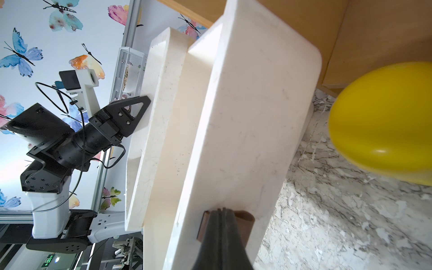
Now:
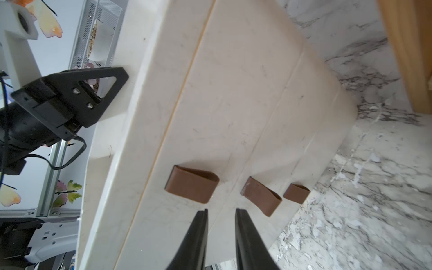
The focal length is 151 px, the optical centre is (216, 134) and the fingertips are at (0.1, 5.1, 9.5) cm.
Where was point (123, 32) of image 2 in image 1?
[146, 71]
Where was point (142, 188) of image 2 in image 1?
[158, 160]
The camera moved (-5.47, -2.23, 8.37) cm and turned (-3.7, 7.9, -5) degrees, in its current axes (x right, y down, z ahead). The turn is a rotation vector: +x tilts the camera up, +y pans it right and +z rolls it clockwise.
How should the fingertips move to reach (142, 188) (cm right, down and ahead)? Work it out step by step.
Match in image 1: (158, 160)
Lens distortion: small
Corrected for the turn = (158, 160) rotated by (3.7, -7.9, 5) degrees = (131, 145)
Shift in y = 145 - 188 = -43 px
Pixels from centre = 145 - 134 = 11 px
Depth = (focal length * move down - pixels from centre * move ahead) / shift = (151 * (-2.23) - 11 * 8.37) / (-43) = (-336.73 - 92.07) / (-43) = -428.8 / (-43) = 10.0 cm
Right of the camera: about -4.9 cm
Down from the camera: about 3.3 cm
From the fingertips = (right, down, depth) - fingertips = (-4.9, 3.3, 10.0) - (0.1, 5.1, 9.5) = (-5.0, -1.8, 0.5) cm
Would closing now pinch that exact spot? maybe
